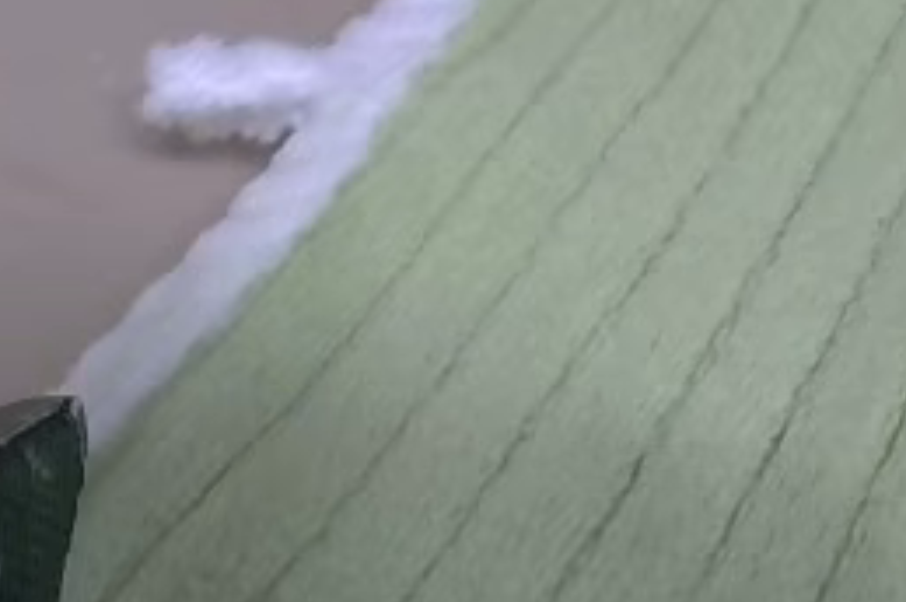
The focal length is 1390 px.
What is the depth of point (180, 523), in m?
0.148
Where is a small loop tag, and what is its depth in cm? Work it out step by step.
Position in the image: (222, 89)
Edges: (145, 88), (317, 97)
Size in the image = sqrt((317 - 145)^2 + (97 - 88)^2) = 172 px
Physical size ≈ 2.6 cm
Depth = focal length * physical size / size in the image = 1390 * 2.6 / 172 = 21.0 cm
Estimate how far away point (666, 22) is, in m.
0.206
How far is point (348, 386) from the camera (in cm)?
16.2
